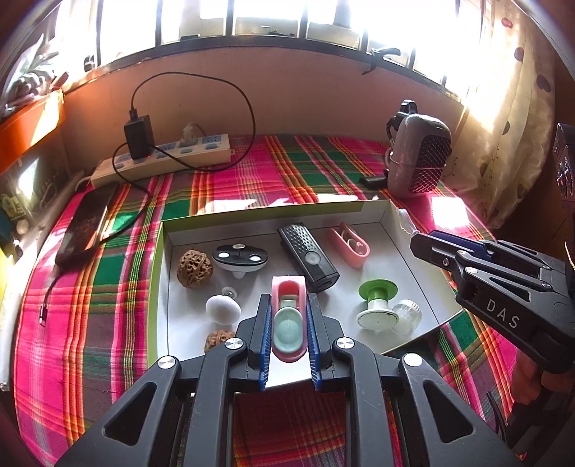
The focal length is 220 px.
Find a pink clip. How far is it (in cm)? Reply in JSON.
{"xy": [348, 244], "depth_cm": 20.9}
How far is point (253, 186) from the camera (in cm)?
28.5
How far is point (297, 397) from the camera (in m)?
0.13
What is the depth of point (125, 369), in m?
0.12
